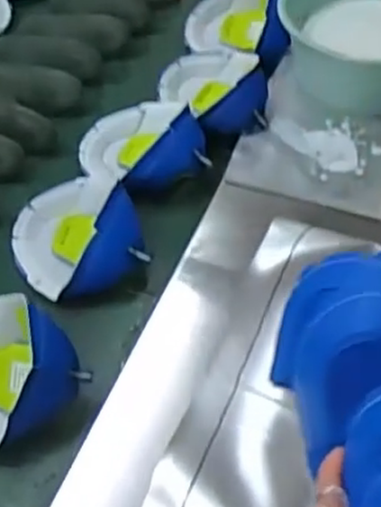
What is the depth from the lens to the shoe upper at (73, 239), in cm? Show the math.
Edge pixels: (15, 262), (138, 217)
True size across the line of sight ≈ 17.6 cm
Size in the image = √((138 - 15)² + (262 - 217)²) = 131 px
Focal length ≈ 700 px
Distance from the camera = focal length × true size / size in the image = 700 × 17.6 / 131 = 94.0 cm
